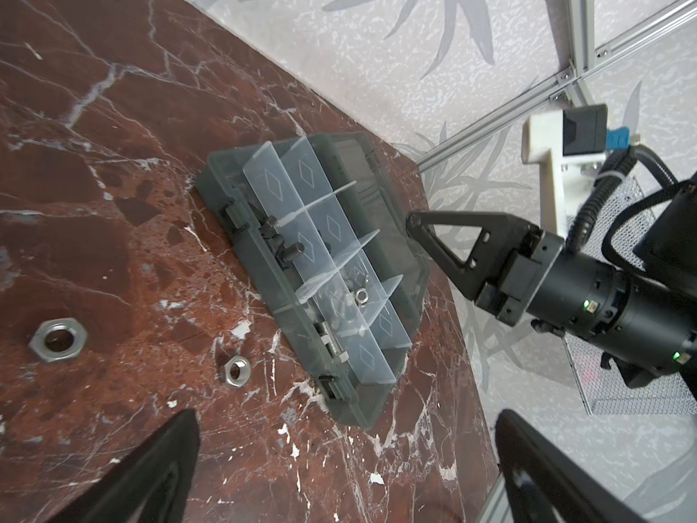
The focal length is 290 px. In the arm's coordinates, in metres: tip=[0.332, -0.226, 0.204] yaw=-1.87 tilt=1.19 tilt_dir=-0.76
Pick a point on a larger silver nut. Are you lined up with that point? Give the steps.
Larger silver nut: at (59, 338)
Where the gripper would land if lowered vertically: (139, 437)
Gap right in the picture: about -0.062 m
Gap up in the picture: about 0.052 m
Picture right, in the arm's axes = (cos(yaw), sin(yaw)) = (cos(-1.87), sin(-1.87)) = (-0.295, -0.956)
Picture up, in the arm's axes = (-sin(yaw), cos(yaw)) = (0.956, -0.295)
Move = gap right * picture right + gap up * picture up = -0.062 * (-0.295, -0.956) + 0.052 * (0.956, -0.295) = (0.068, 0.044) m
New position = tip + move = (0.332, -0.226) + (0.068, 0.044) = (0.400, -0.182) m
Length of the move = sqrt(0.068^2 + 0.044^2) = 0.081 m
Lined up (within 0.02 m)? 0.081 >= 0.02, so no
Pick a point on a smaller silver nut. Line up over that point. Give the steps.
Smaller silver nut: at (234, 373)
Where the gripper would land if lowered vertically: (139, 437)
Gap right in the picture: about 0.061 m
Gap up in the picture: about 0.048 m
Picture right, in the arm's axes = (cos(yaw), sin(yaw)) = (cos(-1.87), sin(-1.87)) = (-0.295, -0.956)
Picture up, in the arm's axes = (-sin(yaw), cos(yaw)) = (0.956, -0.295)
Move = gap right * picture right + gap up * picture up = 0.061 * (-0.295, -0.956) + 0.048 * (0.956, -0.295) = (0.028, -0.072) m
New position = tip + move = (0.332, -0.226) + (0.028, -0.072) = (0.360, -0.298) m
Length of the move = sqrt(0.028^2 + (-0.072)^2) = 0.077 m
Lined up before moving (within 0.02 m)? 0.077 >= 0.02, so no
